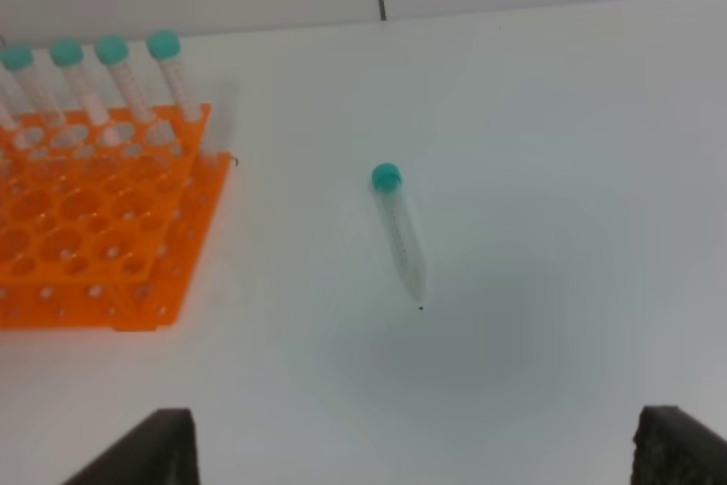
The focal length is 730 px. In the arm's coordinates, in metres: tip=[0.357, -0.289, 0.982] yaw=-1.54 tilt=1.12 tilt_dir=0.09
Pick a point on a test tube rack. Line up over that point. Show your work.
Test tube rack: at (103, 225)
Spot straight below the gripper: below the image
Gap right in the image ≈ -0.213 m
Gap up in the image ≈ 0.288 m
Image right, in the arm's axes = (cos(yaw), sin(yaw)) = (cos(-1.54), sin(-1.54)) = (0.031, -1.000)
Image up, in the arm's axes = (-sin(yaw), cos(yaw)) = (1.000, 0.031)
Move = gap right × image right + gap up × image up = -0.213 × (0.031, -1.000) + 0.288 × (1.000, 0.031) = (0.281, 0.222) m
Target = tip + move = (0.357, -0.289) + (0.281, 0.222) = (0.638, -0.067) m
Distance to move = √(0.281² + 0.222²) = 0.358 m
Lined up before moving (within 0.02 m)? 0.358 ≥ 0.02, so no
